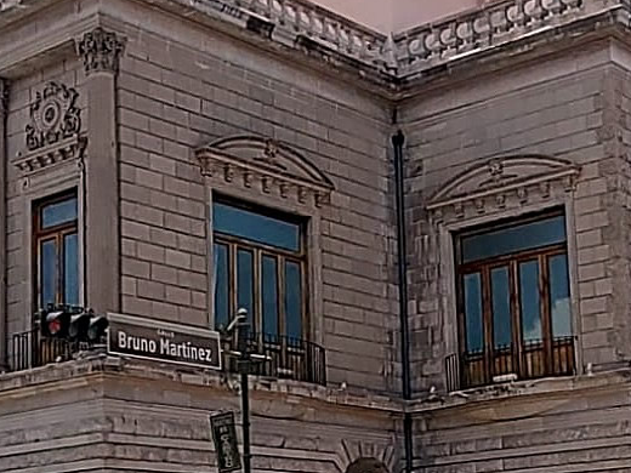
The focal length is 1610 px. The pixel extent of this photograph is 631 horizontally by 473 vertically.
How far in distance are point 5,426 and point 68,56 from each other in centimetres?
695

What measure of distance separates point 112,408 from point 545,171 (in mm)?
10471

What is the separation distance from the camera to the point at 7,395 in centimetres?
2907

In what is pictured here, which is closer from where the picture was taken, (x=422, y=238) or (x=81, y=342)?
(x=81, y=342)

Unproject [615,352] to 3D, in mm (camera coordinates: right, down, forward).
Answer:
(5736, 2210, 30590)

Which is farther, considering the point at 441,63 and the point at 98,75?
the point at 441,63

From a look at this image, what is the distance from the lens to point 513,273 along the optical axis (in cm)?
3306

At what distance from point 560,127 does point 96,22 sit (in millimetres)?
9590

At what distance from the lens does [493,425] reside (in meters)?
32.3

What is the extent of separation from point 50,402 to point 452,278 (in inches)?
379

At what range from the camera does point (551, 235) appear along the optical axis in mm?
32659

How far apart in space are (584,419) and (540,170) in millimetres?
5222

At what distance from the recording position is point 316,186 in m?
33.1

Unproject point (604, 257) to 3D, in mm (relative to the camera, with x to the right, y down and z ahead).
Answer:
(5626, 413, 31247)

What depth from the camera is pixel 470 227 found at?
3394 cm

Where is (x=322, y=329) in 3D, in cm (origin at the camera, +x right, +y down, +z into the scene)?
(14, 188, 3257)

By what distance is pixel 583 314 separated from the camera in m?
31.4

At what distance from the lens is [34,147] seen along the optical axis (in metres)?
30.6

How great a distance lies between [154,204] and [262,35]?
4.81 m

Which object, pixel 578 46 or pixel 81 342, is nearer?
pixel 81 342

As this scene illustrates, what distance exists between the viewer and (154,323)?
1129 inches
